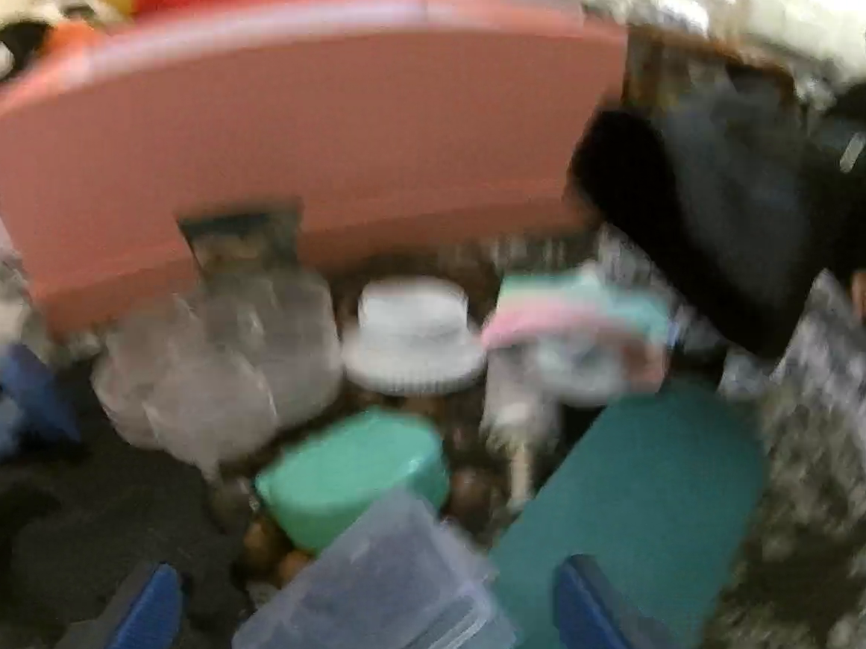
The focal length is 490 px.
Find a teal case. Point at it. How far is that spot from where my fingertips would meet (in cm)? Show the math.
Where the fingertips would meet: at (375, 524), depth ≈ 13.1 cm
Teal case: at (316, 490), depth ≈ 14.9 cm
Forward = object depth − fingertip depth = 14.9 − 13.1 = 1.8 cm
Right of the fingertips ≈ -1.8 cm
Down from the fingertips ≈ -0.6 cm
Total distance = √(forward² + right² + down²) = √(1.8² + (-1.8)² + (-0.6)²) = 2.6 cm
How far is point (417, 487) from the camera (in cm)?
15.2
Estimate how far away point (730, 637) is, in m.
0.133
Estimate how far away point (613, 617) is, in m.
0.078
